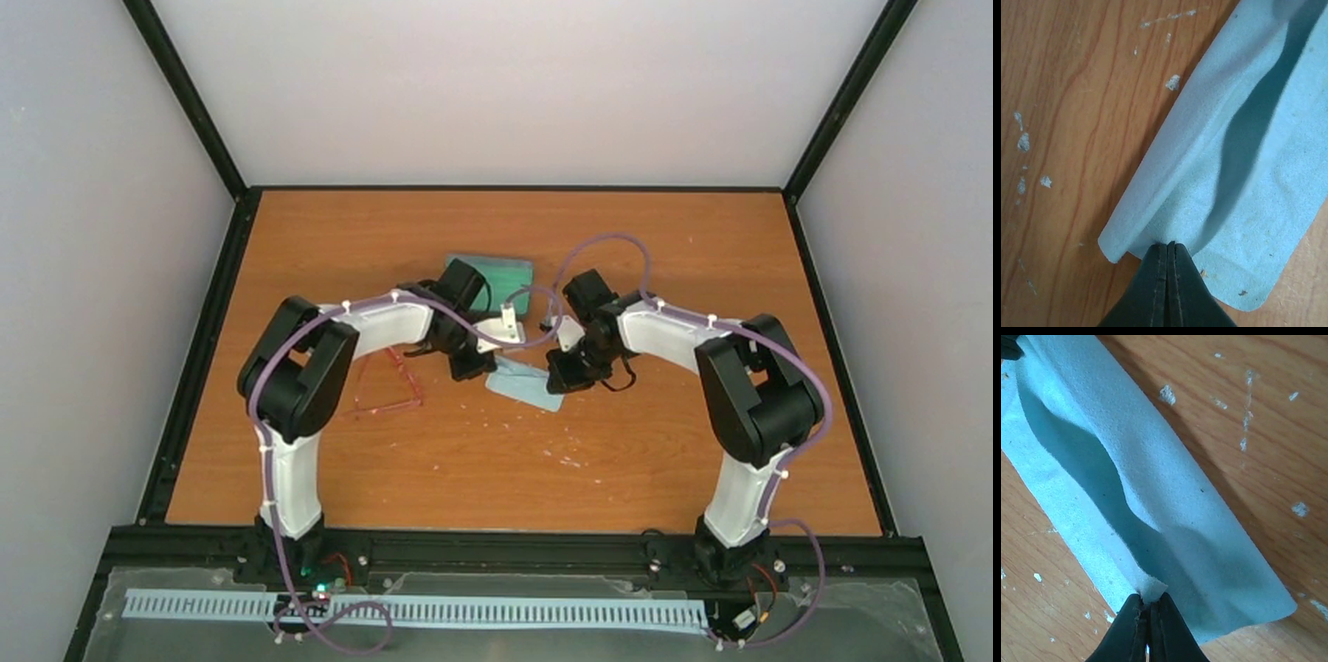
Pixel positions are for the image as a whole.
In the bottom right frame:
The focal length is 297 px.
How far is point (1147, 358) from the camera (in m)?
0.09
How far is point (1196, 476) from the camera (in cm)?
9.0
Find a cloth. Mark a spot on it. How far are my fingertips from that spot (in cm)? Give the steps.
Where the fingertips would meet: pixel (1149, 604), depth: about 9.6 cm
Cloth: pixel (1131, 490), depth: about 9.3 cm
Forward = object depth - fingertip depth = 9.3 - 9.6 = -0.3 cm
Right of the fingertips: about -0.6 cm
Down from the fingertips: about -3.7 cm
Total distance = sqrt(forward^2 + right^2 + down^2) = sqrt((-0.3)^2 + (-0.6)^2 + (-3.7)^2) = 3.8 cm
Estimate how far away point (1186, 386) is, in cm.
9.0
